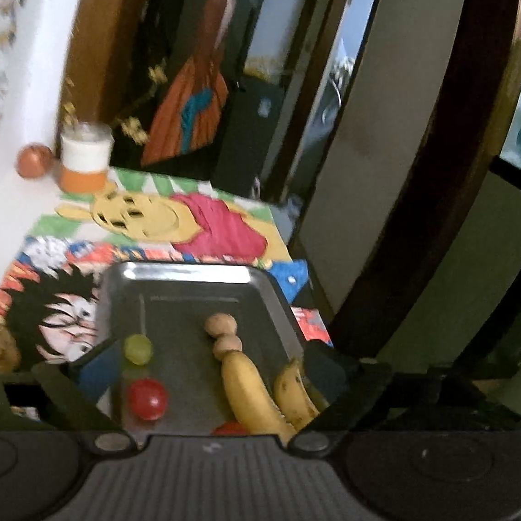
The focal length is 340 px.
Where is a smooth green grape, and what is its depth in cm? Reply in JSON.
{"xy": [137, 349], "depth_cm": 28.1}
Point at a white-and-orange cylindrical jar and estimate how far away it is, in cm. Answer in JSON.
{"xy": [85, 156], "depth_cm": 48.3}
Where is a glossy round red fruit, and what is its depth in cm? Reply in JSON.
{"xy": [147, 398], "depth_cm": 23.7}
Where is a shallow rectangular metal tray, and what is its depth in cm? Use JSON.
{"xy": [191, 276], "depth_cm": 40.4}
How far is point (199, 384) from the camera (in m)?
0.285
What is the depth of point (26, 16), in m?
0.381
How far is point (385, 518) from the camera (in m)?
0.033
